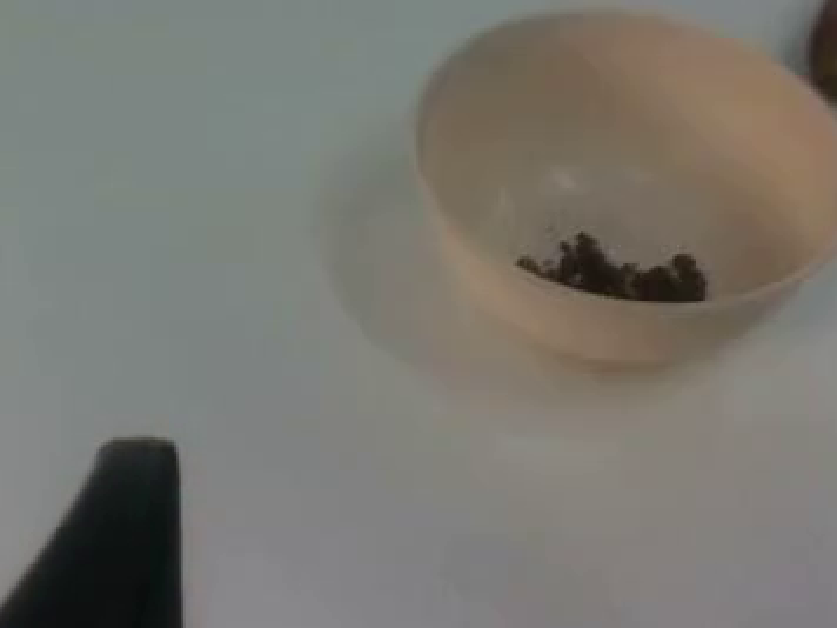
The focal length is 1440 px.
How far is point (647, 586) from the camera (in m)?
0.451
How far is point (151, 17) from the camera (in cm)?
65.3
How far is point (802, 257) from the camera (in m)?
0.487
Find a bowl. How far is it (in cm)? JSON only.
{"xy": [631, 125], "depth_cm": 55.6}
